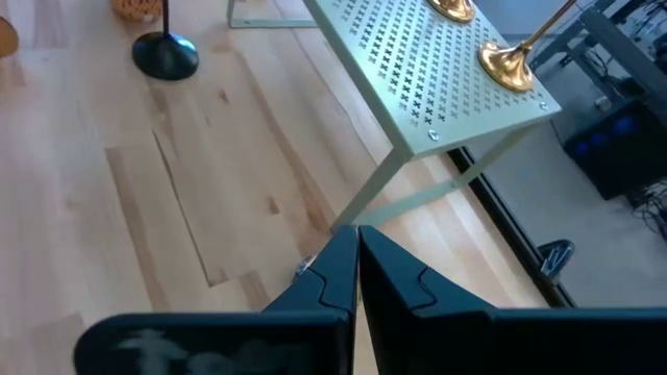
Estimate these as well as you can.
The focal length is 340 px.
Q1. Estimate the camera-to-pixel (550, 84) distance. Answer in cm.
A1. Looks like 267.3cm.

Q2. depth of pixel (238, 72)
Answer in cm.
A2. About 41.4cm from the camera.

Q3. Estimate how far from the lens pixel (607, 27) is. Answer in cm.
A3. Estimated at 213.7cm.

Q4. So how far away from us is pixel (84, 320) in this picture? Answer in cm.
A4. 24.3cm from the camera.

